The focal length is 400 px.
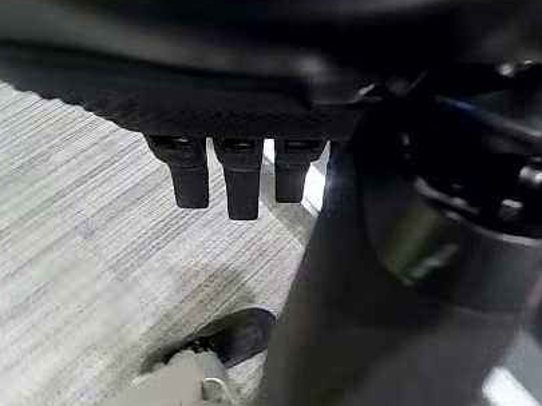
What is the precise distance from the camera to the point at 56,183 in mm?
615

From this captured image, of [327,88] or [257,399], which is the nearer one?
[327,88]

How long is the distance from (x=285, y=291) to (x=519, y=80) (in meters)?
0.609

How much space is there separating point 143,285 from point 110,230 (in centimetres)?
9.5

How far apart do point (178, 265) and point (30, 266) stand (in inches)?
7.78

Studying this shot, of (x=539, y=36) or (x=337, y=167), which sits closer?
(x=539, y=36)

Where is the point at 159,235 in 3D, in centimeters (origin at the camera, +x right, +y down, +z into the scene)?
(-16.8, 5.0, 62.9)

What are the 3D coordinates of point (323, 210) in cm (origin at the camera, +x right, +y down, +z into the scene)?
(1.1, 0.1, 8.2)

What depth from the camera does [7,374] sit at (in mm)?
539

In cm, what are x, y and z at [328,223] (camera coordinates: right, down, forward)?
(1.1, 0.4, 7.9)

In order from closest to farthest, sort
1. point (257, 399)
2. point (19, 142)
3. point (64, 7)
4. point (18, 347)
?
point (64, 7)
point (257, 399)
point (18, 347)
point (19, 142)

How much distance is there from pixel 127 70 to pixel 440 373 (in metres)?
0.074

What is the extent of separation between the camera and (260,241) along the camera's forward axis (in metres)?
0.665

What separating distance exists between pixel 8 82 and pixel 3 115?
0.664 metres

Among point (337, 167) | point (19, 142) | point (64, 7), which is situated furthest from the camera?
point (19, 142)

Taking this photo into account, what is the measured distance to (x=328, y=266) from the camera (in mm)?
79

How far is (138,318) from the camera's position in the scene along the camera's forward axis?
59.2 cm

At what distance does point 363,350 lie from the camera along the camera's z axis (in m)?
0.076

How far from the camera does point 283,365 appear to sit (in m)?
0.092

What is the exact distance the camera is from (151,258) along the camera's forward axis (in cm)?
61.7

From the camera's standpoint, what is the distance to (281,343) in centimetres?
9.4
